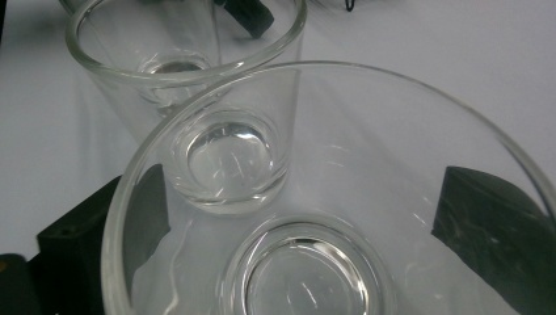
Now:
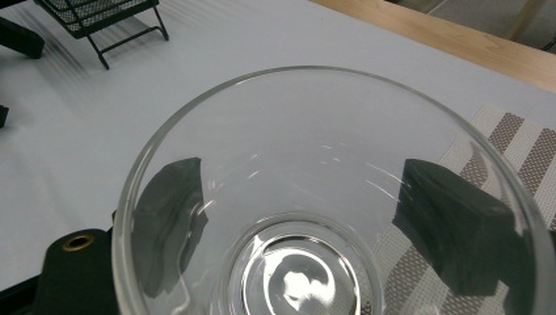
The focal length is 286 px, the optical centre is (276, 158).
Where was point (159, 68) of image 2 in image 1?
[403, 20]
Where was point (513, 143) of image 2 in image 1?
out of view
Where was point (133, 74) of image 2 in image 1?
[376, 19]
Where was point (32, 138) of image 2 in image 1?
[294, 53]
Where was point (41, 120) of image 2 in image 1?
[297, 40]
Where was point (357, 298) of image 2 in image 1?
out of view
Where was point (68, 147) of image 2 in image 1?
[333, 67]
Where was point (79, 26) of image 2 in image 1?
out of view
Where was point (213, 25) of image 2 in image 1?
out of view
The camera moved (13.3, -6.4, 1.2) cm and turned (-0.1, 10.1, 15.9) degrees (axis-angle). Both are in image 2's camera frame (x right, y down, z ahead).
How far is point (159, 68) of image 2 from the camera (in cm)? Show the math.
Match in image 1: (403, 20)
Lens distortion: small
Corrected for the turn = (403, 20) rotated by (0.1, -10.1, -15.9) degrees = (307, 5)
Parallax in x = 307 − 159 = 148 px
Pixels from centre = 307 − 276 = 31 px
Depth = (focal length × move right − pixels from centre × move ahead) ÷ parallax = (286 × 13.3 − 31 × 1.2) ÷ 148 = (3803.8 − 37.2) ÷ 148 = 3766.6 ÷ 148 = 25.4 cm
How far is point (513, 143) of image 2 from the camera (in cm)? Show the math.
Match in image 1: out of view, so can't triangulate
Depth by eye ≈ 18.0 cm
